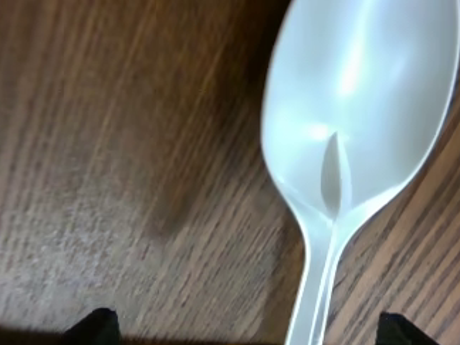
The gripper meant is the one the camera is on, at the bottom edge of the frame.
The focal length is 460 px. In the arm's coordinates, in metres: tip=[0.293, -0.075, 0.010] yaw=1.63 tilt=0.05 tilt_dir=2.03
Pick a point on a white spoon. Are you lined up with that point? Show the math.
White spoon: pixel (367, 51)
Going straight down, the gripper lands at: (242, 264)
Error right in the picture ~ 0.023 m
Error up in the picture ~ 0.055 m
Picture right, in the arm's axes = (cos(yaw), sin(yaw)) = (cos(1.63), sin(1.63)) = (-0.059, 0.998)
Picture up, in the arm's axes = (-sin(yaw), cos(yaw)) = (-0.998, -0.059)
Move = error right * picture right + error up * picture up = 0.023 * (-0.059, 0.998) + 0.055 * (-0.998, -0.059) = (-0.056, 0.020) m
Goal = tip + move = (0.293, -0.075) + (-0.056, 0.020) = (0.237, -0.055) m
Length of the move = sqrt((-0.056)**2 + 0.020**2) = 0.059 m
Lined up (within 0.02 m)? 0.059 >= 0.02, so no
